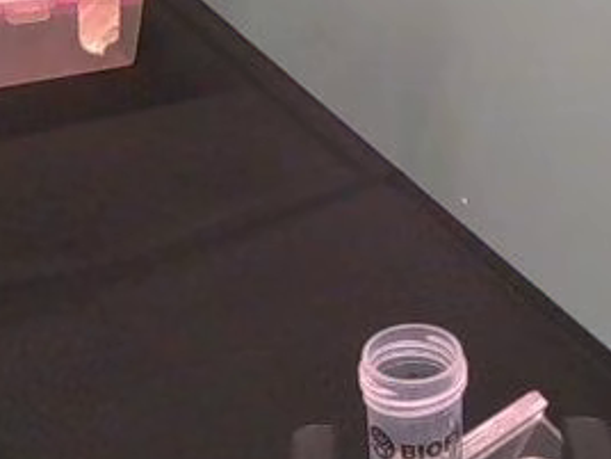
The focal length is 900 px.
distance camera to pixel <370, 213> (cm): 37.7
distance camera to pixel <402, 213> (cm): 38.1
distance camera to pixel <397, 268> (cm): 35.5
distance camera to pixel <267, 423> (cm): 29.0
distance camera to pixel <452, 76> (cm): 82.8
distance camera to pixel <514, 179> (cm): 81.2
